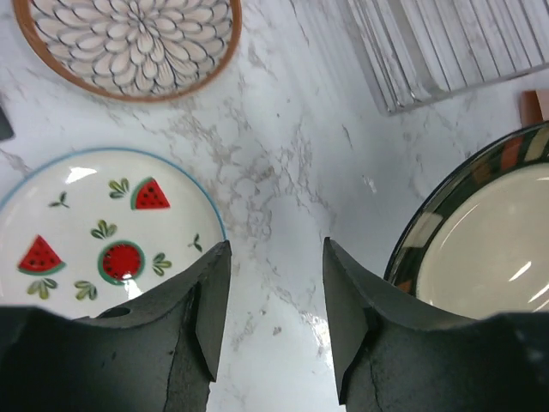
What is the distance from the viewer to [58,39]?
31.5 centimetres

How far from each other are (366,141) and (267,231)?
0.17 metres

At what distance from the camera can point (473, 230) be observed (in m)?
0.24

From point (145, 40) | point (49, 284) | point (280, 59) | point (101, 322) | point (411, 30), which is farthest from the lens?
point (411, 30)

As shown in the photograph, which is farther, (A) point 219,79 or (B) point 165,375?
(A) point 219,79

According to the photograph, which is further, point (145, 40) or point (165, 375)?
point (145, 40)

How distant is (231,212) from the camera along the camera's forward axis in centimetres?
35.7

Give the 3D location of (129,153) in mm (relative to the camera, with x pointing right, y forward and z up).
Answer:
(-147, 329, 53)

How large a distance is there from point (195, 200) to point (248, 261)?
84mm

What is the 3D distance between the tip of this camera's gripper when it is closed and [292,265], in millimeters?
224

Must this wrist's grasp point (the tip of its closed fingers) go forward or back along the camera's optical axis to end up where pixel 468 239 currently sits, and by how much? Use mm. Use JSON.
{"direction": "forward", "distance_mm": 91}

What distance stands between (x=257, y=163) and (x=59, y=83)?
21.1cm

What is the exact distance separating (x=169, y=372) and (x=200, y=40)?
0.36 metres

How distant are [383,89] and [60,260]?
407 mm

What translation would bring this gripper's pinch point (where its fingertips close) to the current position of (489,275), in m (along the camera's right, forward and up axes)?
(0.163, 0.106, -0.033)

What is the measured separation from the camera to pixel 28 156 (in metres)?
0.31

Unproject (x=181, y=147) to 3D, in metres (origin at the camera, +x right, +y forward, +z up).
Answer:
(-0.102, 0.351, 0.063)

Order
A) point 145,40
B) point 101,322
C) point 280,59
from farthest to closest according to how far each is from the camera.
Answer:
point 280,59 > point 145,40 > point 101,322

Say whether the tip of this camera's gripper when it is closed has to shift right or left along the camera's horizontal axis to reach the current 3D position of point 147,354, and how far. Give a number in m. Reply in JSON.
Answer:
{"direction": "left", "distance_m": 0.021}

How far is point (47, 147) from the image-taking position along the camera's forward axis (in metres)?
0.32

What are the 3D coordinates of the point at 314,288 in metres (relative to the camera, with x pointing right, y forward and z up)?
(0.039, 0.372, -0.090)

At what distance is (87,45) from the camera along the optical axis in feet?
1.07

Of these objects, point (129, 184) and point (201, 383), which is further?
point (129, 184)

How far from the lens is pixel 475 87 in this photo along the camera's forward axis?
1.535ft

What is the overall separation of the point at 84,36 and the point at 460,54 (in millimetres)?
470

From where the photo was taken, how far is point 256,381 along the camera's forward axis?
0.34m

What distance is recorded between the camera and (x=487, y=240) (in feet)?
0.80
